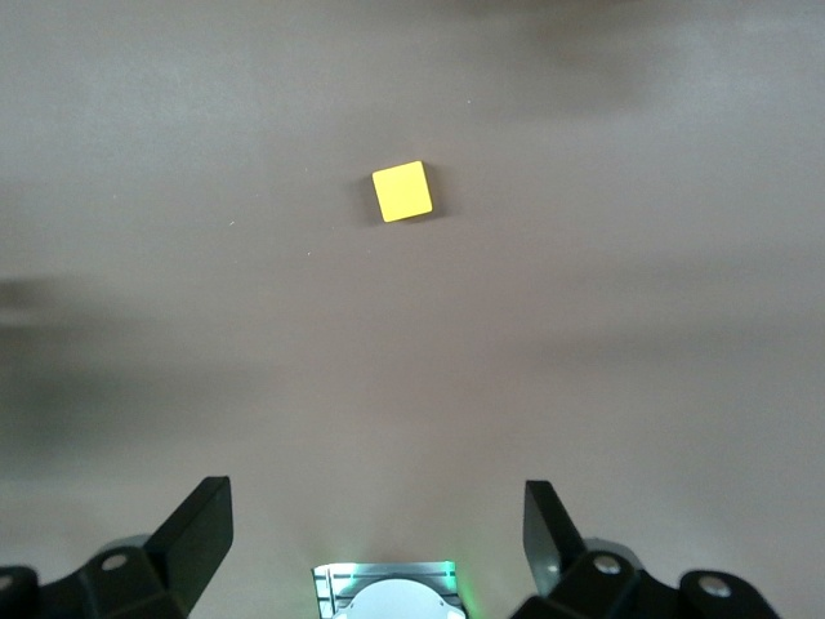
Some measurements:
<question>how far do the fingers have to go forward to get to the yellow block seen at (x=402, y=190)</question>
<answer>34.3 cm</answer>
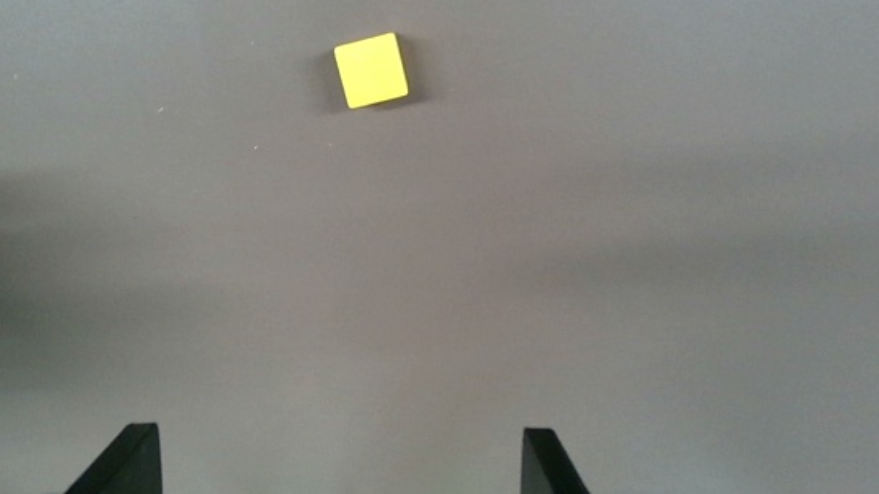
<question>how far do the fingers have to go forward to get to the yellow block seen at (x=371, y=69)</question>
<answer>34.3 cm</answer>
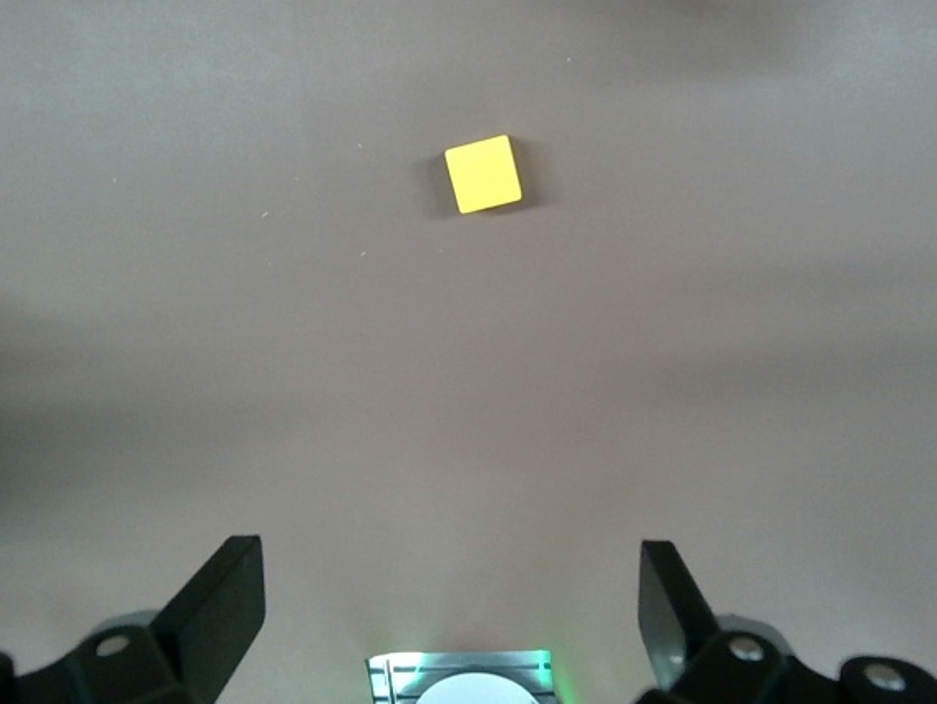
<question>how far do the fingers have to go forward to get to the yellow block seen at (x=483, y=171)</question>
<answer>34.5 cm</answer>
